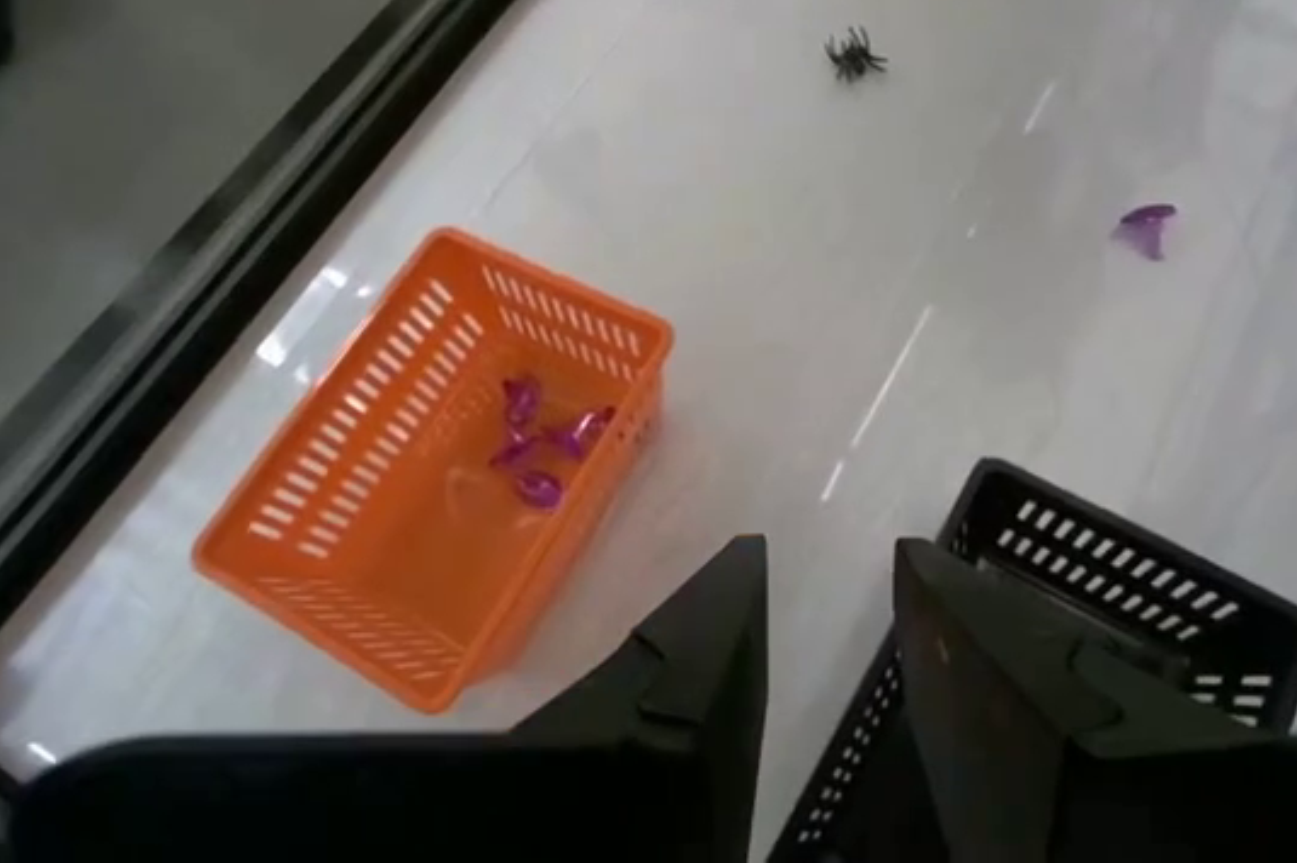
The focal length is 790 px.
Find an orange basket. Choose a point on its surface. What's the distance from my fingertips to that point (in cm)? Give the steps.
Where the fingertips would meet: pixel (833, 571), depth ≈ 11.0 cm
Orange basket: pixel (379, 539), depth ≈ 32.1 cm
Ahead = object depth - fingertip depth = 32.1 - 11.0 = 21.1 cm
Right of the fingertips ≈ -16.7 cm
Down from the fingertips ≈ 2.4 cm
Distance = √(ahead² + right² + down²) = √(21.1² + (-16.7)² + 2.4²) = 27.0 cm
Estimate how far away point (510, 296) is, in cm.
32.3
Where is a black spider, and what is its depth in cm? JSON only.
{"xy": [854, 59], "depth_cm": 39.5}
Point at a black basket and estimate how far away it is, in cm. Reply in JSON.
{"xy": [1230, 636], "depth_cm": 25.5}
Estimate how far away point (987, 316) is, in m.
0.339
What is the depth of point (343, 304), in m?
0.371
